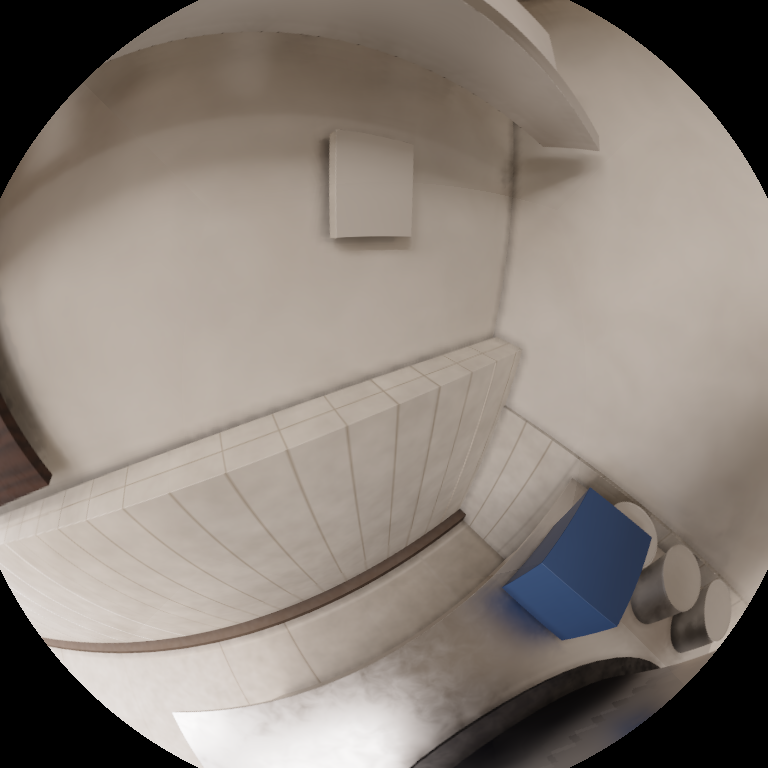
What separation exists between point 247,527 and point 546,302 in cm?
124.2

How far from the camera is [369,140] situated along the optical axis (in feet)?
1.21

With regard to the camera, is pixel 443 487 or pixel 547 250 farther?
pixel 443 487

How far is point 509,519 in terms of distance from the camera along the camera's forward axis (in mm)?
1257

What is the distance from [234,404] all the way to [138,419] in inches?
10.46

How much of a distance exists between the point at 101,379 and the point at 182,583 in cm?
73.3

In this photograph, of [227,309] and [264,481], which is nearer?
[227,309]

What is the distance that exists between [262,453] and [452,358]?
0.67 m

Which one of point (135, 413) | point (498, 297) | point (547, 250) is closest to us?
point (135, 413)

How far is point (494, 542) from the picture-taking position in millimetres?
1418

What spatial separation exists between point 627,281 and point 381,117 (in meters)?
0.86

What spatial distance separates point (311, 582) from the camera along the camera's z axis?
97.8 cm

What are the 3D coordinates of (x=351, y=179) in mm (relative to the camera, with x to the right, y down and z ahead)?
(-66, -418, 407)

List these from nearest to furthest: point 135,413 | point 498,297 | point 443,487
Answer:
point 135,413 < point 498,297 < point 443,487

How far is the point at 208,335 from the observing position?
45.3 cm

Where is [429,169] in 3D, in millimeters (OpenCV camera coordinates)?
(125, -590, 527)

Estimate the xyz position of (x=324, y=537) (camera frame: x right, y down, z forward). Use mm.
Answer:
(-216, 556, 801)

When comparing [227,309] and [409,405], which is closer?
[227,309]

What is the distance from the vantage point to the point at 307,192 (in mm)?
421

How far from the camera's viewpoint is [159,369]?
1.342 ft

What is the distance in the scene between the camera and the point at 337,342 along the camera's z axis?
656 mm

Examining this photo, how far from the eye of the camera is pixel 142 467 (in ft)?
1.36

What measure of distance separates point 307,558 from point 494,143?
1.71 m
